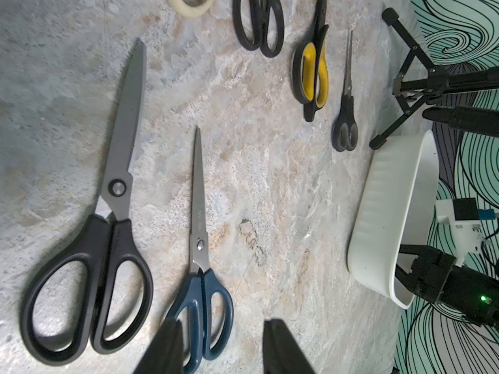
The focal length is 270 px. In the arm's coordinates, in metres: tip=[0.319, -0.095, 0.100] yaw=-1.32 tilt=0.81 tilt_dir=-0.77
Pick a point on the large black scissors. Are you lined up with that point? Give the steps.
Large black scissors: at (103, 245)
Where the gripper would land, going straight down: (128, 264)
Error right in the picture ≈ -0.014 m
Error up in the picture ≈ 0.013 m
Picture right, in the arm's axes = (cos(yaw), sin(yaw)) = (cos(-1.32), sin(-1.32)) = (0.248, -0.969)
Picture up, in the arm's axes = (-sin(yaw), cos(yaw)) = (0.969, 0.248)
Move = error right × picture right + error up × picture up = -0.014 × (0.248, -0.969) + 0.013 × (0.969, 0.248) = (0.009, 0.017) m
Goal = tip + move = (0.319, -0.095) + (0.009, 0.017) = (0.328, -0.078) m
Distance to move = √(0.009² + 0.017²) = 0.019 m
Lined up (within 0.02 m)? 0.019 < 0.02, so yes
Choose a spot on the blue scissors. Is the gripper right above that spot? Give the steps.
Blue scissors: at (200, 285)
Where the gripper would land, going straight down: (128, 264)
Error right in the picture ≈ 0.055 m
Error up in the picture ≈ -0.031 m
Picture right, in the arm's axes = (cos(yaw), sin(yaw)) = (cos(-1.32), sin(-1.32)) = (0.248, -0.969)
Picture up, in the arm's axes = (-sin(yaw), cos(yaw)) = (0.969, 0.248)
Move = error right × picture right + error up × picture up = 0.055 × (0.248, -0.969) + (-0.031) × (0.969, 0.248) = (-0.016, -0.061) m
Goal = tip + move = (0.319, -0.095) + (-0.016, -0.061) = (0.303, -0.156) m
Distance to move = √((-0.016)² + (-0.061)²) = 0.063 m
Lined up (within 0.02 m)? 0.063 ≥ 0.02, so no
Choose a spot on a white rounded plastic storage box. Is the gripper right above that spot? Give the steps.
White rounded plastic storage box: at (395, 214)
Where the gripper would land, going straight down: (128, 264)
Error right in the picture ≈ 0.355 m
Error up in the picture ≈ -0.013 m, after correcting for the viewing angle (in raw pixels, the point is above the landing spot)
Picture right, in the arm's axes = (cos(yaw), sin(yaw)) = (cos(-1.32), sin(-1.32)) = (0.248, -0.969)
Picture up, in the arm's axes = (-sin(yaw), cos(yaw)) = (0.969, 0.248)
Move = error right × picture right + error up × picture up = 0.355 × (0.248, -0.969) + (-0.013) × (0.969, 0.248) = (0.075, -0.347) m
Goal = tip + move = (0.319, -0.095) + (0.075, -0.347) = (0.394, -0.442) m
Distance to move = √(0.075² + (-0.347)²) = 0.355 m
Lined up (within 0.02 m)? 0.355 ≥ 0.02, so no
